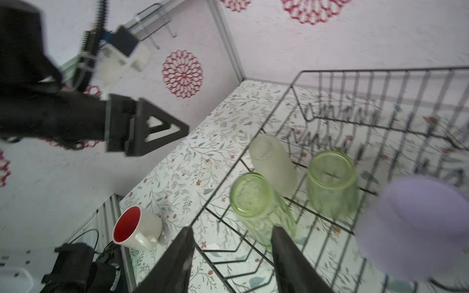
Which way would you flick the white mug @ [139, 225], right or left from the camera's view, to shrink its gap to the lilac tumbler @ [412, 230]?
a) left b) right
b
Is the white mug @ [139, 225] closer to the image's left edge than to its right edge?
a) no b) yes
b
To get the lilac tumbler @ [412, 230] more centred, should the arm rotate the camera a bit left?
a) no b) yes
a
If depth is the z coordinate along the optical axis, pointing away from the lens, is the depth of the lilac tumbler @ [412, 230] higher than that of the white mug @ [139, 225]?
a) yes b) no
b
